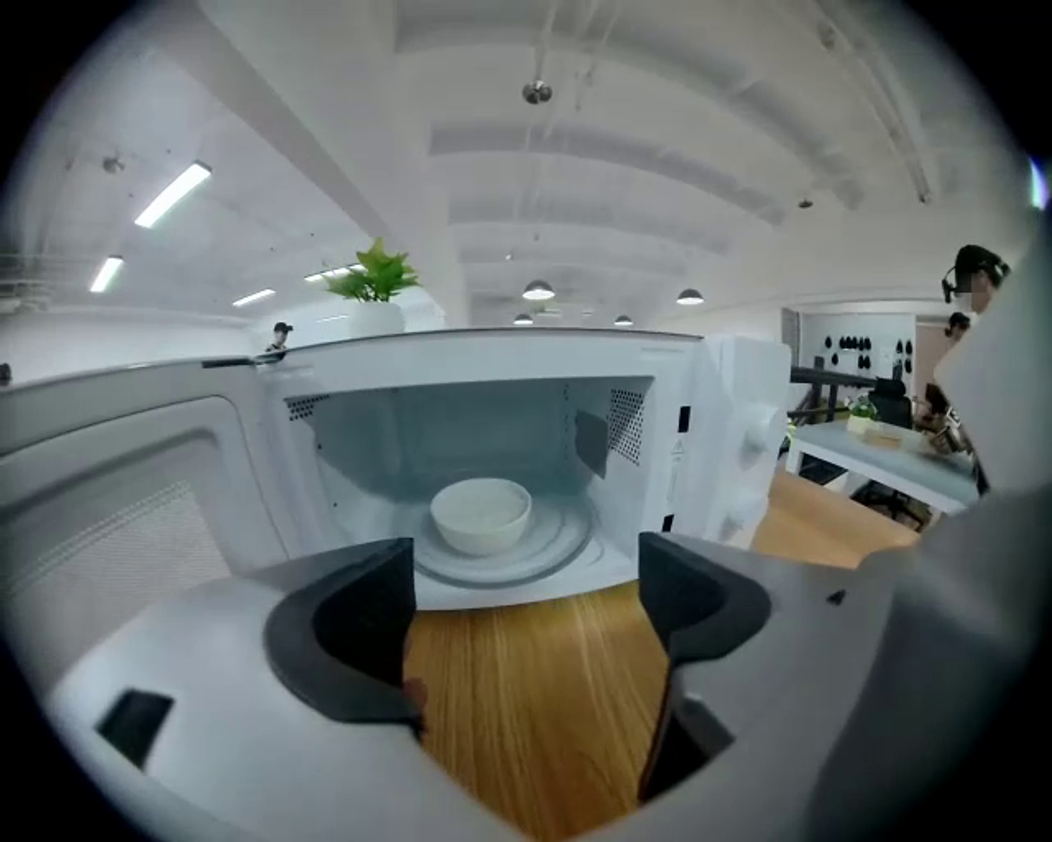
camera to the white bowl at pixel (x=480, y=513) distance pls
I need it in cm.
23.3cm

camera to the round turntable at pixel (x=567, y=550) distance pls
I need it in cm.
23.4cm

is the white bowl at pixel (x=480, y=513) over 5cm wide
Yep

